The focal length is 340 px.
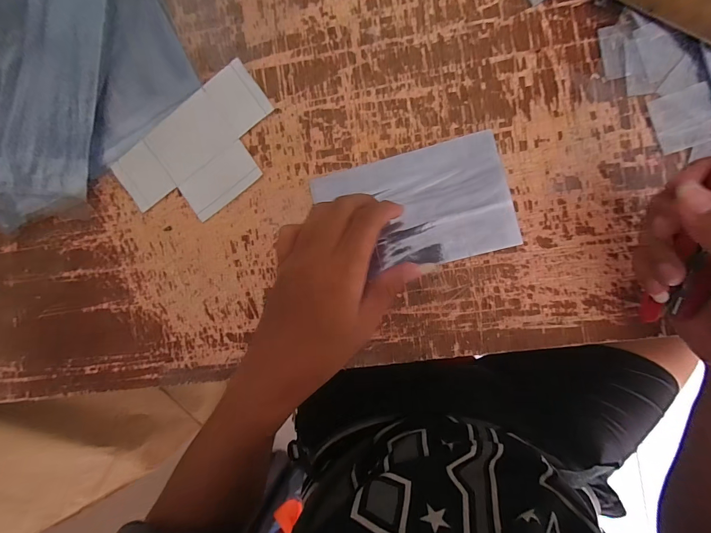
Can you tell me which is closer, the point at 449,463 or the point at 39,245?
the point at 449,463

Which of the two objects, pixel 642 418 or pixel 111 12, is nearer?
pixel 111 12

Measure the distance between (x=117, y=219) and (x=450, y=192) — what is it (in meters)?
0.333

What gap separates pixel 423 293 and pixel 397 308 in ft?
0.088

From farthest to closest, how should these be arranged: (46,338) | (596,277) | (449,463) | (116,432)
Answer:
(116,432) > (46,338) > (449,463) > (596,277)

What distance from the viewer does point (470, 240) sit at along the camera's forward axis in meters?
0.306

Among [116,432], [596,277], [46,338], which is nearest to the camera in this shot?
[596,277]

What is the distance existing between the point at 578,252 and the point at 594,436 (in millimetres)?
325

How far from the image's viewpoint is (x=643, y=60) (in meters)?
0.288

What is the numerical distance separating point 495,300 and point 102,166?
40.9 centimetres

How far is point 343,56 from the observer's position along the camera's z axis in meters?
0.327

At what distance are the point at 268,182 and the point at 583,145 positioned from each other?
28.5 cm

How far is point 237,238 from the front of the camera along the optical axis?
1.099 ft

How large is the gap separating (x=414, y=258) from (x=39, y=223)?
1.278 ft

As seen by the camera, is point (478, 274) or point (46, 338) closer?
point (478, 274)

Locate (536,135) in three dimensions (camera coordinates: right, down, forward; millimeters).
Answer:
(160, -116, 302)

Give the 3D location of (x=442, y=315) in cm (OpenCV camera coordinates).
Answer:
(7.9, 4.5, 31.1)

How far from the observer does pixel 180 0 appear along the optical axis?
34.7 centimetres

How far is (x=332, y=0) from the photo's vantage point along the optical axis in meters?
0.330

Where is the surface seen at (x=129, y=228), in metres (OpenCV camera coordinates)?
(-0.232, -0.039, 0.351)

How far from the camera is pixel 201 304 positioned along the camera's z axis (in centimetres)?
33.9

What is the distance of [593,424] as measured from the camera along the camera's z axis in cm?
47.3

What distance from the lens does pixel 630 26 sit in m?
0.288
